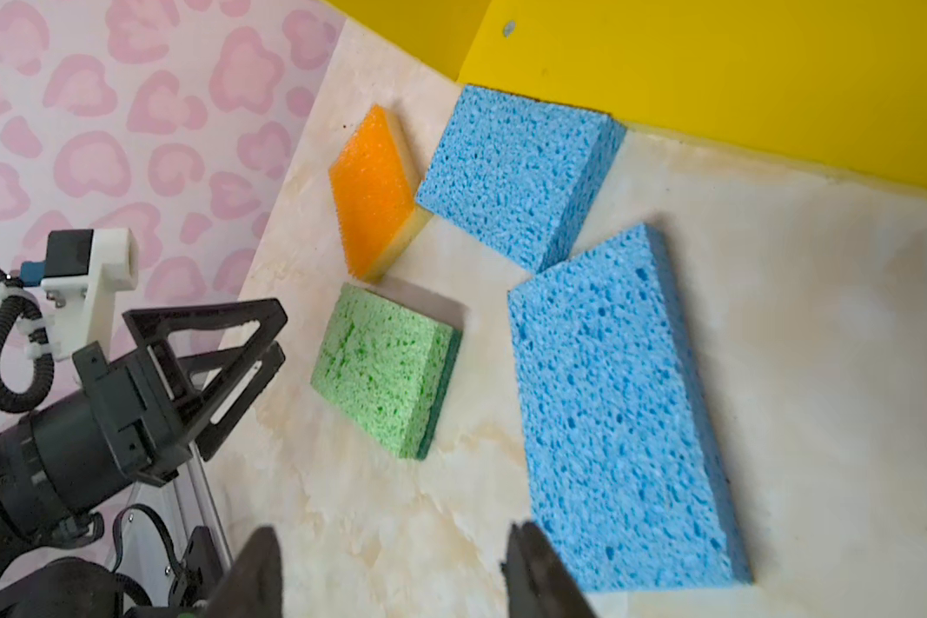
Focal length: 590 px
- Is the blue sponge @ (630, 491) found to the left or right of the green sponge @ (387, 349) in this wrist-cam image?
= right
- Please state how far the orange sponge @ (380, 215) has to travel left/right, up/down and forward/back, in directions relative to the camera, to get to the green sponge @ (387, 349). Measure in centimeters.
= 0.4 right, 7.4 down and 5.3 back
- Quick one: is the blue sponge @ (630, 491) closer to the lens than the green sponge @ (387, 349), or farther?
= closer
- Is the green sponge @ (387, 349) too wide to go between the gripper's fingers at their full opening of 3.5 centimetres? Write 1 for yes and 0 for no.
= 1
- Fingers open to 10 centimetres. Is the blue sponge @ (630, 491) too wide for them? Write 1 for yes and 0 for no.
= 0
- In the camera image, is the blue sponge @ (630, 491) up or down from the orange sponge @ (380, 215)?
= down
